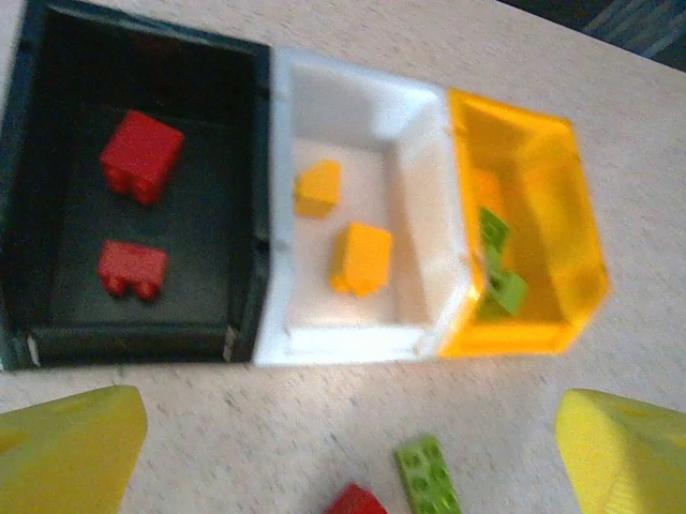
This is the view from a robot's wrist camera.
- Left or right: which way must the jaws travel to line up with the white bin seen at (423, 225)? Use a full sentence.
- Relative to the gripper, the white bin seen at (423, 225) is on the right.
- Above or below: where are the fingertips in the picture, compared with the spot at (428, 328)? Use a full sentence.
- The fingertips appear below the spot at (428, 328) in the picture.
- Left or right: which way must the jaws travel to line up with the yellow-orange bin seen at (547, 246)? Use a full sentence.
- Relative to the gripper, the yellow-orange bin seen at (547, 246) is on the right.
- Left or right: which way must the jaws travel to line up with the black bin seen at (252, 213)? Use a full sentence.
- Relative to the gripper, the black bin seen at (252, 213) is on the left.
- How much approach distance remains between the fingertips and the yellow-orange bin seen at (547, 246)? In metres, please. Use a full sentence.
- Projected onto the approach axis, the distance from the fingertips to the yellow-orange bin seen at (547, 246) comes to 0.240 m.
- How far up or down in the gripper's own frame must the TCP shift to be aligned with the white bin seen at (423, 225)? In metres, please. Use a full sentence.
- The gripper's vertical error to the white bin seen at (423, 225), expressed in its own frame, is 0.038 m down.
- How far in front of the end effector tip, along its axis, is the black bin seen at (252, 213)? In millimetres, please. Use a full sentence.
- Looking down the gripper's axis, the fingertips are behind the black bin seen at (252, 213) by 134 mm.
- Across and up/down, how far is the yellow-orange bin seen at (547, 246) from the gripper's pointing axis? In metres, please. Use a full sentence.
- In the gripper's frame, pointing the fingers straight at the yellow-orange bin seen at (547, 246) calls for a shift of 0.160 m right and 0.073 m down.
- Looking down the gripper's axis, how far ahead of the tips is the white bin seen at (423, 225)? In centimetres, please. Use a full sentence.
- Only counting the approach direction, the white bin seen at (423, 225) is forward of the fingertip plane by 19.7 cm.
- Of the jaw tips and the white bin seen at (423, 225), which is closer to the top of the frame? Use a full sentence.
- The white bin seen at (423, 225) is nearer the top of the frame than the jaw tips.
